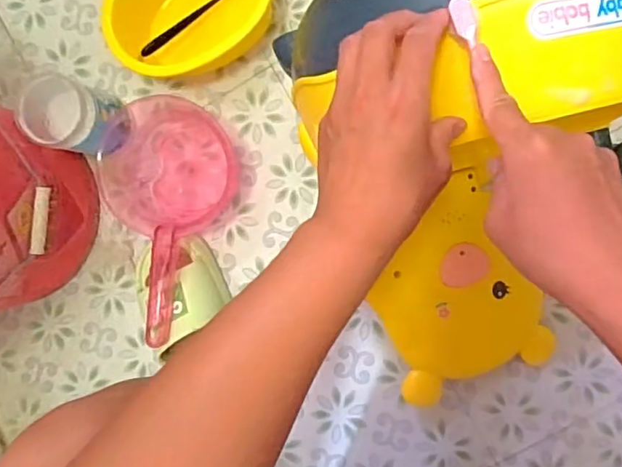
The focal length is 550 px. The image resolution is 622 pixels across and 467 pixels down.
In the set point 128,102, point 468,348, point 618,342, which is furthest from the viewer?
point 128,102

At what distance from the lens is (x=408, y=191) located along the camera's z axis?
0.948 ft

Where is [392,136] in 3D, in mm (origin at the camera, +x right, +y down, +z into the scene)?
(43, -50, 282)

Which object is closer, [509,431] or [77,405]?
[77,405]

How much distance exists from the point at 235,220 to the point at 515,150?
53.1 cm

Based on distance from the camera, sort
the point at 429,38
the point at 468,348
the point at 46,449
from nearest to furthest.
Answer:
the point at 429,38, the point at 46,449, the point at 468,348

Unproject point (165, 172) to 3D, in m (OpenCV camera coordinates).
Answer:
(-0.195, -0.083, 0.772)

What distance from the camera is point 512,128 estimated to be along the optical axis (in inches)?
10.87

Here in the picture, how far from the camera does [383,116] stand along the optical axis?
28.3 cm

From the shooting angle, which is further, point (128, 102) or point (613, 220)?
point (128, 102)

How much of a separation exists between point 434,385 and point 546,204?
434 mm

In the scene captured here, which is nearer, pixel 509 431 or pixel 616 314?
pixel 616 314

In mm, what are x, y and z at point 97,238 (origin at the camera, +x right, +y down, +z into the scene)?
(-296, 8, 806)

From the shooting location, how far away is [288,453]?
2.479 ft

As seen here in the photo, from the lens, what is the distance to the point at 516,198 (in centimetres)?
26.3

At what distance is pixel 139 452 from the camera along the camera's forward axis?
0.25 metres

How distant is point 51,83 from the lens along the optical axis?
704mm

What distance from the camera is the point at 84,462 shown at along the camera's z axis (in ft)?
0.83

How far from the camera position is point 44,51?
808 millimetres

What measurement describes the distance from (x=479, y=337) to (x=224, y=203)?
363mm

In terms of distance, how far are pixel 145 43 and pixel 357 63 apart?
510 millimetres

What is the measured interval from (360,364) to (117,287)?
1.165 feet

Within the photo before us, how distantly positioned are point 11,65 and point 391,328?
648mm
